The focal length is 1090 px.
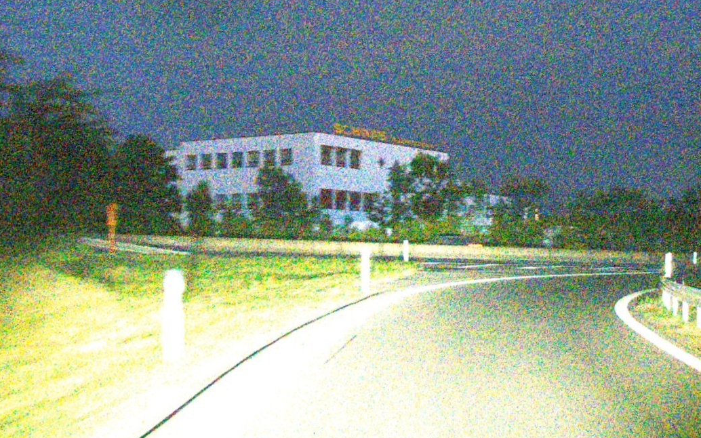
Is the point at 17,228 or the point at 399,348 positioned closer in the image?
the point at 399,348

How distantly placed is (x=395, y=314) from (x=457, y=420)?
36.8 ft

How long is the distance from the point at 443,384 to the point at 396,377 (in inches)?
25.4

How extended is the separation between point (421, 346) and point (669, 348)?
3.86 m

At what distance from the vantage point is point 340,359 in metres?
12.8

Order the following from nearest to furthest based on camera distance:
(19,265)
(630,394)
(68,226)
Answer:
1. (630,394)
2. (19,265)
3. (68,226)

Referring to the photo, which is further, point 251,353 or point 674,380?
point 251,353

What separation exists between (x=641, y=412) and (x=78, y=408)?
4888 mm

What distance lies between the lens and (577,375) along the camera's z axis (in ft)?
40.1

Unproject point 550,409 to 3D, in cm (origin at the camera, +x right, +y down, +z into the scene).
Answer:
(179, 163, 971)

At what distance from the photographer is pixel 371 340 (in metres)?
15.2

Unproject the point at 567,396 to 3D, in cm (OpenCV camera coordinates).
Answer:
(208, 163, 1040)

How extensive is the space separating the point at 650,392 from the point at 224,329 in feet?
22.4

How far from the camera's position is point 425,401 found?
32.7ft

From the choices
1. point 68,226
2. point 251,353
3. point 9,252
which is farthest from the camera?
point 68,226

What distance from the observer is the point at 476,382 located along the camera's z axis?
37.1 ft

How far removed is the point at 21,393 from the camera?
997 cm

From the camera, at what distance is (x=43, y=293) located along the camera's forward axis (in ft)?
57.6

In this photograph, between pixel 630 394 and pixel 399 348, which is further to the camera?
pixel 399 348

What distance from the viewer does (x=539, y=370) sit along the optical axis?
1232 centimetres

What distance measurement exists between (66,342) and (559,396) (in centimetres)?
682

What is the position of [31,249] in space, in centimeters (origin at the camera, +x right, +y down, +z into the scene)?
(-563, 53, 1979)

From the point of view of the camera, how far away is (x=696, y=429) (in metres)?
8.81
